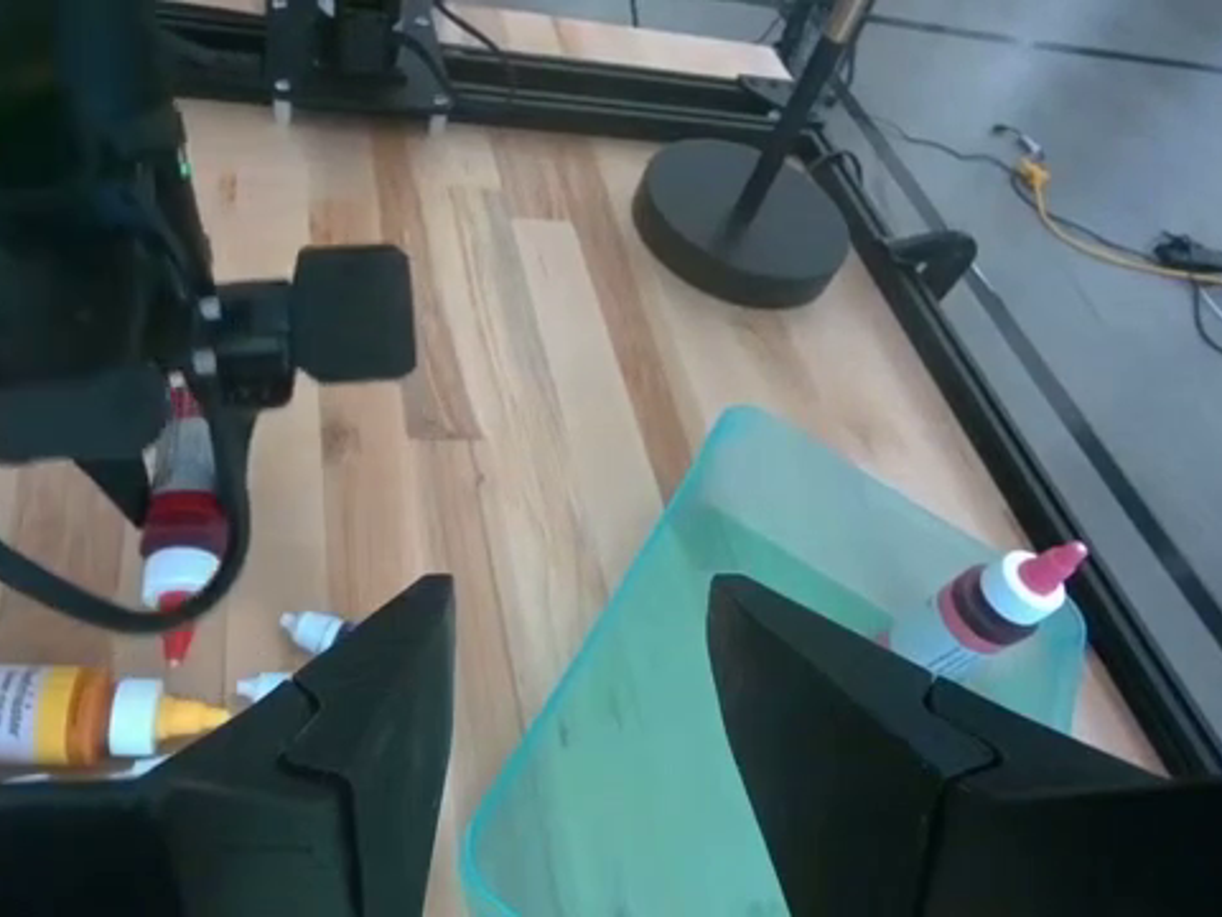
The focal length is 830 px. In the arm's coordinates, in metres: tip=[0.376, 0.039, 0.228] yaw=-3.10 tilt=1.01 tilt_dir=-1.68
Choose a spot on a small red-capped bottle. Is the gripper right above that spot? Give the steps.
Small red-capped bottle: pixel (187, 526)
Where the gripper would land: (377, 901)
Offset right in the picture ≈ -0.088 m
Offset up in the picture ≈ 0.113 m
Picture right, in the arm's axes = (cos(yaw), sin(yaw)) = (cos(-3.10), sin(-3.10)) = (-0.999, -0.042)
Picture up, in the arm's axes = (-sin(yaw), cos(yaw)) = (0.042, -0.999)
Move = offset right · picture right + offset up · picture up = -0.088 · (-0.999, -0.042) + 0.113 · (0.042, -0.999) = (0.093, -0.109) m
Target = tip + move = (0.376, 0.039) + (0.093, -0.109) = (0.469, -0.070) m
Distance to move = √(0.093² + (-0.109)²) = 0.143 m
Lined up (within 0.02 m)? 0.143 ≥ 0.02, so no
